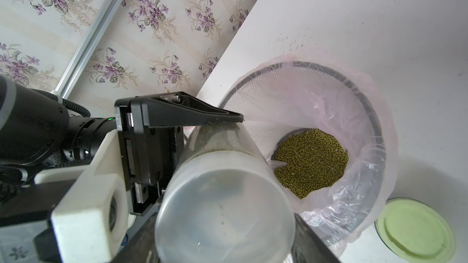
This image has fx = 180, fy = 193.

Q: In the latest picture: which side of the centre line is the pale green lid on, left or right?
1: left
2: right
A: 2: right
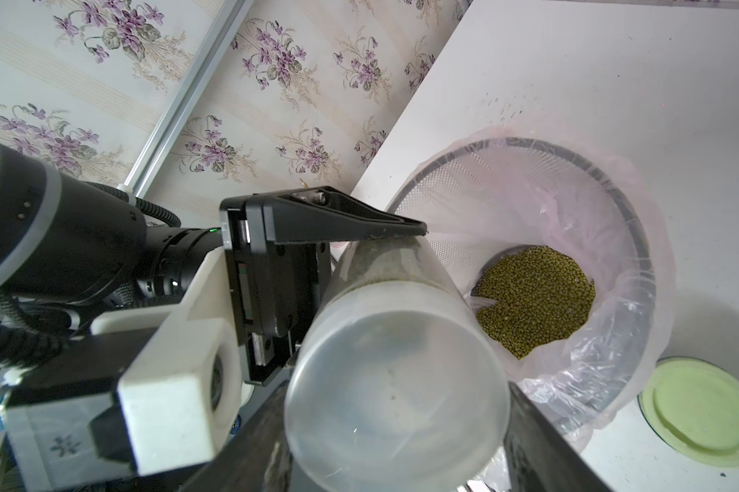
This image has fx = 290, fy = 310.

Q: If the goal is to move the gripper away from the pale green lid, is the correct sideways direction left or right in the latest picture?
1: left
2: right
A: 1: left
